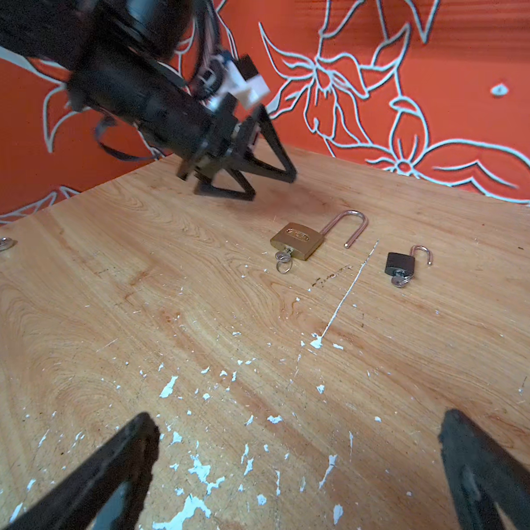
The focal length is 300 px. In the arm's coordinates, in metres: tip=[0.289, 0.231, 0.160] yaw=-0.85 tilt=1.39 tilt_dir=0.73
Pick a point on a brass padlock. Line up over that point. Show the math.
Brass padlock: at (298, 240)
Going straight down, the gripper lands: below the picture
Error right in the picture: about -0.006 m
Error up in the picture: about 0.294 m
Picture right, in the arm's axes = (cos(yaw), sin(yaw)) = (cos(-0.85), sin(-0.85)) = (0.660, -0.751)
Picture up, in the arm's axes = (-sin(yaw), cos(yaw)) = (0.751, 0.660)
Move = error right * picture right + error up * picture up = -0.006 * (0.660, -0.751) + 0.294 * (0.751, 0.660) = (0.217, 0.199) m
Goal = tip + move = (0.289, 0.231) + (0.217, 0.199) = (0.506, 0.430) m
Length of the move = sqrt(0.217^2 + 0.199^2) = 0.294 m
Lined up before the move (within 0.02 m)? 0.294 >= 0.02, so no
